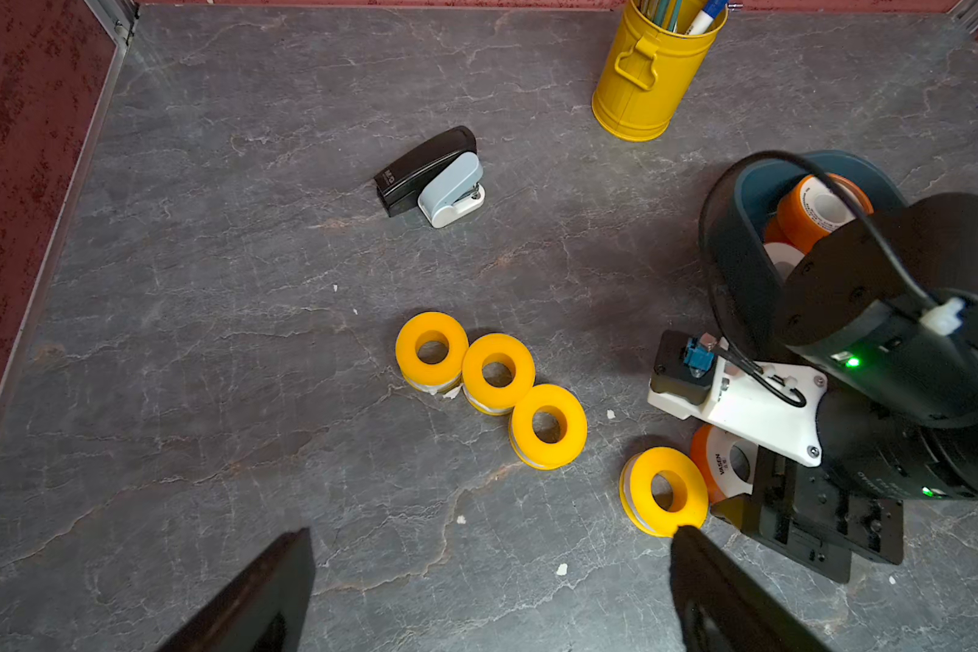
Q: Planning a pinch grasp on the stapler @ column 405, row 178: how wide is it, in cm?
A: roughly 9.7 centimeters
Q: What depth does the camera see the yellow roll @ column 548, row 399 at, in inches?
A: Close to 12.5 inches.
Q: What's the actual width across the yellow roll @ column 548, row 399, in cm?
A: Looks like 5.9 centimeters.
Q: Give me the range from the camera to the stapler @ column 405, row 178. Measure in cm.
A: Estimated at 37.2 centimeters.
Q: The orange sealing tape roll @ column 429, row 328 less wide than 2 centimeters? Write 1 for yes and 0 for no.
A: 0
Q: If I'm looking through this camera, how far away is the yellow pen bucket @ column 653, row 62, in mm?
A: Estimated at 375 millimeters.
